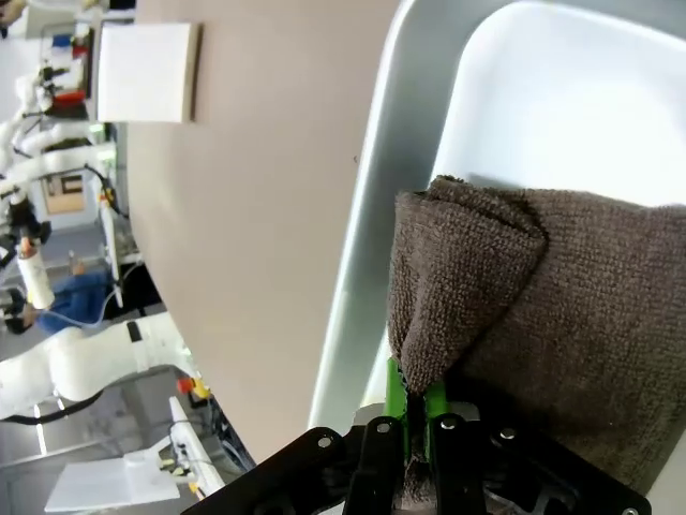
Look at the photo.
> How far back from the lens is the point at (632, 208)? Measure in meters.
0.085 meters.
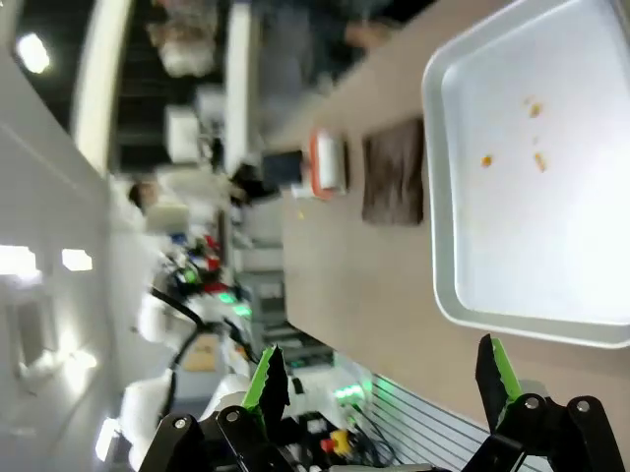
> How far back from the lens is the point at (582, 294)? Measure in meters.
0.271 meters.
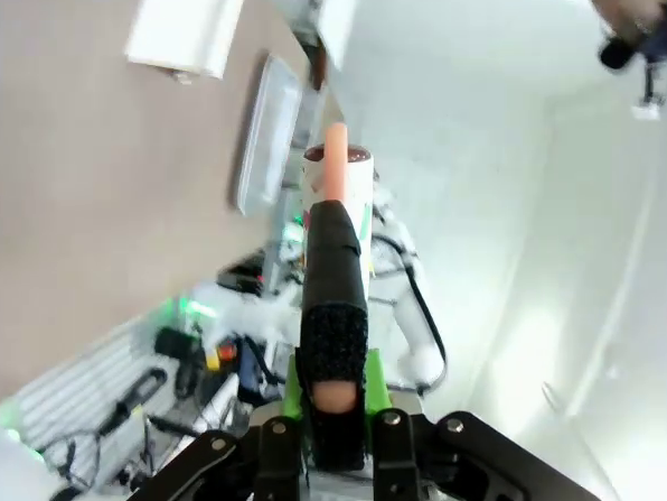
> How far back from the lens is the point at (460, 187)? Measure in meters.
3.967 meters.
